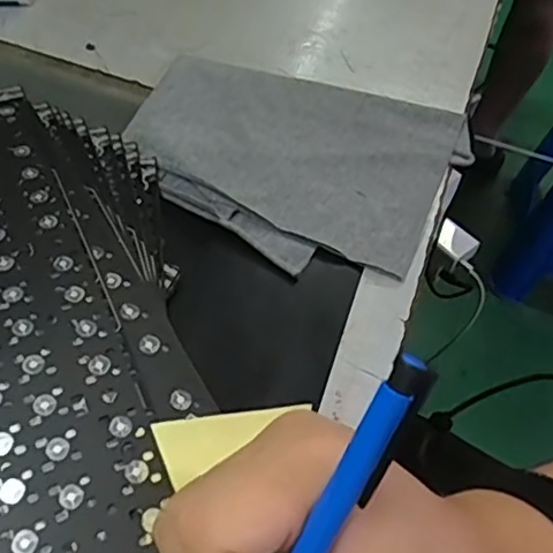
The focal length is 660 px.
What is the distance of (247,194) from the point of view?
347 millimetres

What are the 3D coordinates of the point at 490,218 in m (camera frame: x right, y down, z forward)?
(0.552, -0.153, 1.746)

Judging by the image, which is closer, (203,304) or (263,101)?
(203,304)

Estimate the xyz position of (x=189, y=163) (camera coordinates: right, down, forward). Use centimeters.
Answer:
(-4.7, -6.2, 35.3)

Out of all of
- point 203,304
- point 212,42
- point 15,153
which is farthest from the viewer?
point 212,42

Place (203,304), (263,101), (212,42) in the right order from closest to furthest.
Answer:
1. (203,304)
2. (263,101)
3. (212,42)

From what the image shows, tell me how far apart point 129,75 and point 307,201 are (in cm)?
15.2

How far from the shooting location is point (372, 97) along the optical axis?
409 millimetres

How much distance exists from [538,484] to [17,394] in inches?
7.99

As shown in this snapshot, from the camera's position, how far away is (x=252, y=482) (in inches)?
7.02

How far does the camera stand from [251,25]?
0.45 metres

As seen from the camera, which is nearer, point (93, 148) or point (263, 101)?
point (93, 148)

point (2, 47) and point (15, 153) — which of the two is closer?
point (15, 153)

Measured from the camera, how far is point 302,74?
42.1 cm

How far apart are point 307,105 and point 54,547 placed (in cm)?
27.4

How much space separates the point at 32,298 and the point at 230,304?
9.0cm

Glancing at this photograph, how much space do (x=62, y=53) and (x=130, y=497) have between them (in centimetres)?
29.5

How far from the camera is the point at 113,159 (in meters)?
0.35

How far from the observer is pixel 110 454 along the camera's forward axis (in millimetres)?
256

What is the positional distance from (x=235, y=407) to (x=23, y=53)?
0.922ft

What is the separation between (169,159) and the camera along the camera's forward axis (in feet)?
1.15

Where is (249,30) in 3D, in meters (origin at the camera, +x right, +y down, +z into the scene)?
(-0.019, -0.170, 0.446)

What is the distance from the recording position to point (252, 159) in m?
0.36
